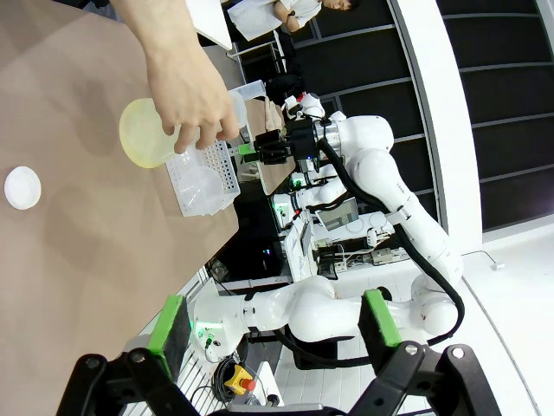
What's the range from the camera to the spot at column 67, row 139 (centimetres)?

38.7 cm.

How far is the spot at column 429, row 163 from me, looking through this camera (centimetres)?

451.5 cm.

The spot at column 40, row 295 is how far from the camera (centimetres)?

30.0 cm.

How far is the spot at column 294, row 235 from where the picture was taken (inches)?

84.7 in.

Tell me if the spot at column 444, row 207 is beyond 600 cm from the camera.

No.

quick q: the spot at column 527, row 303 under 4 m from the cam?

Yes.

